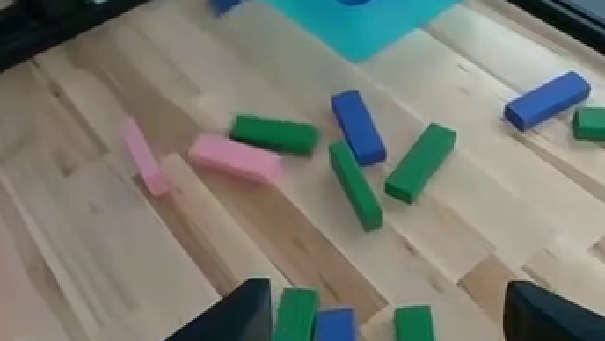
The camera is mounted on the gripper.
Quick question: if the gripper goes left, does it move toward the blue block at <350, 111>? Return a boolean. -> True
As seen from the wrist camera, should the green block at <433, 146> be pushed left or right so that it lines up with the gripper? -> Left.
